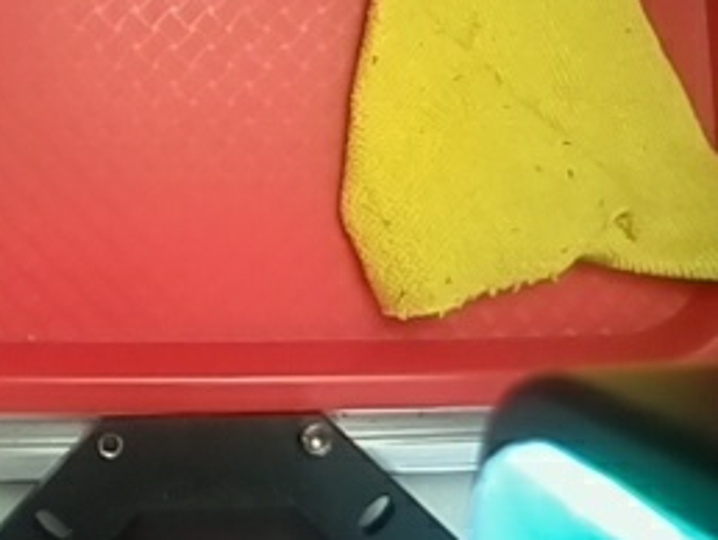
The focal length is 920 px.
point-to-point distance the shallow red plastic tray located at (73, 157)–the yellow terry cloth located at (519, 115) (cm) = 14.3
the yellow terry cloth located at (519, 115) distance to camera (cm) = 30.7
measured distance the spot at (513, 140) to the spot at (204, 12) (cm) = 10.6
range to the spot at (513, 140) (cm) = 30.6
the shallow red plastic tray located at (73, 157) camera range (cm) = 27.8
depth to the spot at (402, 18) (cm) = 29.9
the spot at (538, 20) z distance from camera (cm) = 30.8
